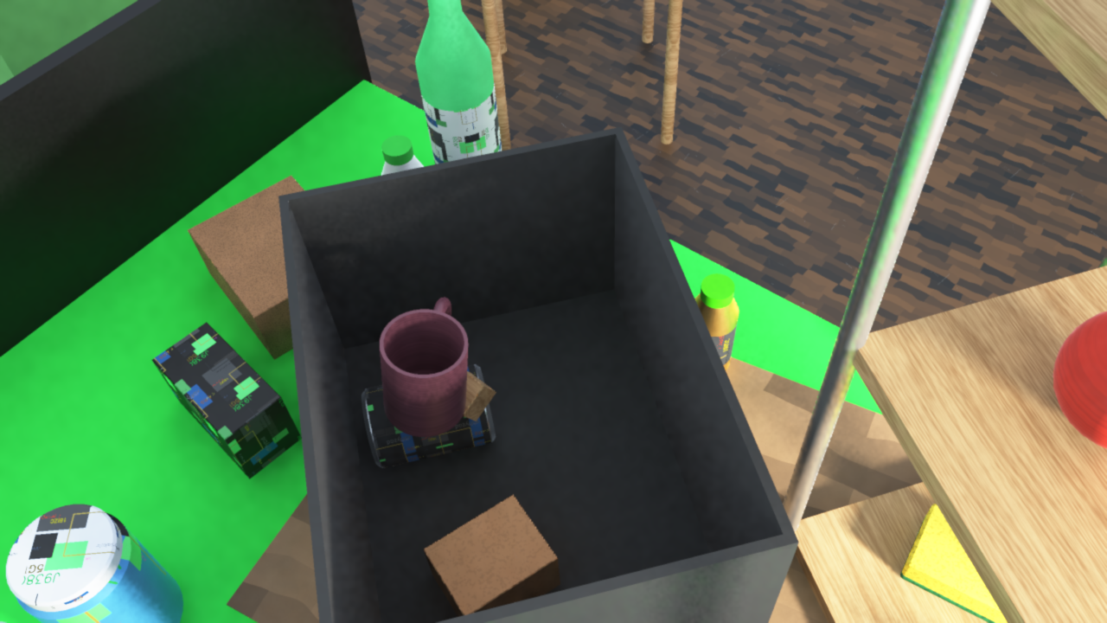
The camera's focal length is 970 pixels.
**Guess the length of the mug. Round it. Tell me briefly.**
I'd say 10 cm.

**Does the box at pixel (x=228, y=399) fit in 9 cm of space side to side? True or false?**
True.

**Report the depth value at the box at pixel (x=228, y=399). Round it. Tell me briefly.**
I'd say 87 cm.

**Before the grasp: does the mug fit within a 4.5 cm grip aperture? True or false?**
False.

